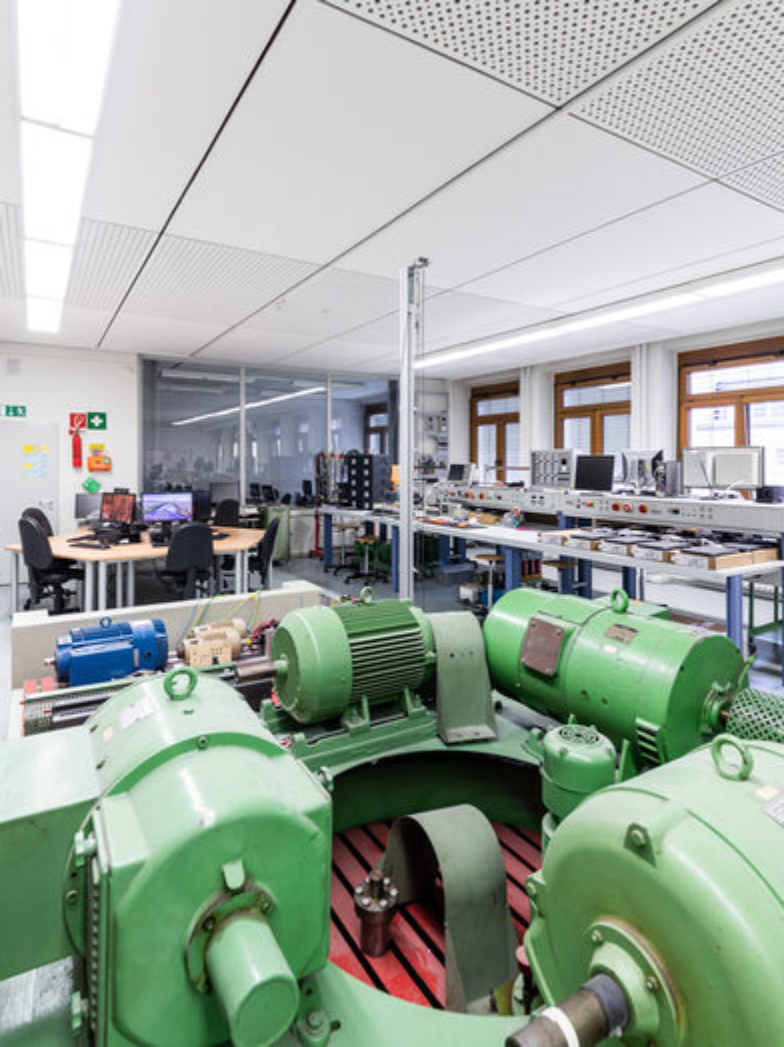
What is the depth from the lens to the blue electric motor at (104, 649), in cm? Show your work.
Opposite edges: (53, 660), (168, 639)
Physical size across the line of sight ≈ 39.9 cm
Size in pixels = sqrt((168 - 53)^2 + (660 - 639)^2) = 117 px
Focal length ≈ 660 px
Distance = focal length * physical size / size in pixels = 660 * 39.9 / 117 = 225.1 cm
